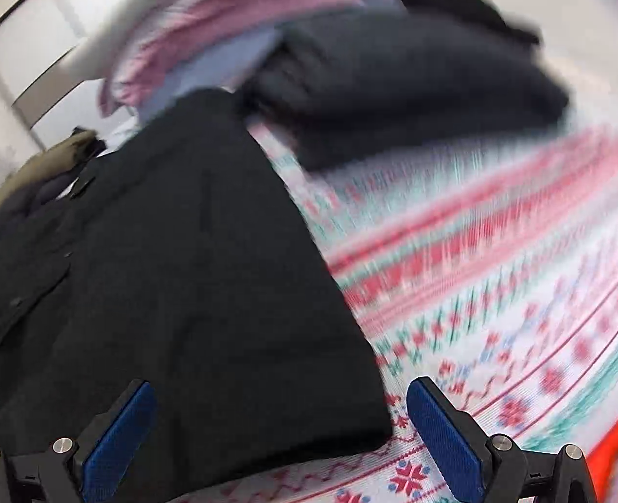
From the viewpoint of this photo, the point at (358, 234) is 18 cm away.
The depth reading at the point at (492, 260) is 14 cm.
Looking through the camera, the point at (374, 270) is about 16 cm away.
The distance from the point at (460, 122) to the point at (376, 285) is 17 cm.
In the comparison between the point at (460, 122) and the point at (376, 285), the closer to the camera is the point at (376, 285).
